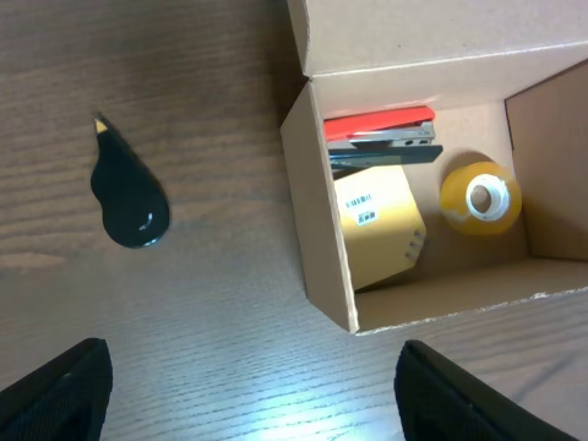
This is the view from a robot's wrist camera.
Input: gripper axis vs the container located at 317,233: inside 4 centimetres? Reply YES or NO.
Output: NO.
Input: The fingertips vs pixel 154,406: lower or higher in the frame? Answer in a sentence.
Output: In the frame, the fingertips appear higher than pixel 154,406.
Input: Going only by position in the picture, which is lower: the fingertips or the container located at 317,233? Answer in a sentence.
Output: The fingertips are lower in the picture.
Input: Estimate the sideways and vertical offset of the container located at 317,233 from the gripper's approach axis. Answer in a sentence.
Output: Aligning the claw with the container located at 317,233 in the gripper's own frame takes 1.6 inches right and 1.6 inches down.
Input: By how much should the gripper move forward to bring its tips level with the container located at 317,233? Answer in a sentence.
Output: Depth-wise, along the approach, the container located at 317,233 lies in front of the fingers by 5.6 inches.
